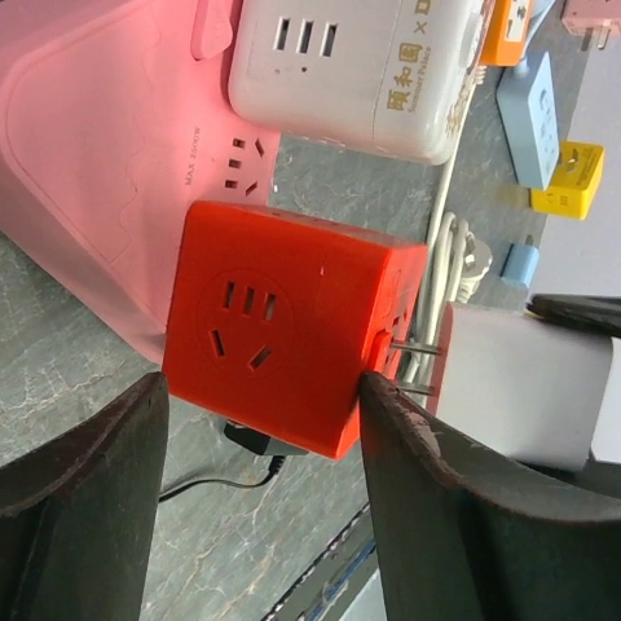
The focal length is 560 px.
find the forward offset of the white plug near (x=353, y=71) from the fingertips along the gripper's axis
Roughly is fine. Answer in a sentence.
Ignoring sideways offset, the white plug near (x=353, y=71) is ahead of the fingertips along the tool axis by 5 centimetres.

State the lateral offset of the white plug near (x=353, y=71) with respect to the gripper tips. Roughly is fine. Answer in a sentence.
For the fingers to line up with the white plug near (x=353, y=71), the hand should shift 2 centimetres to the right.

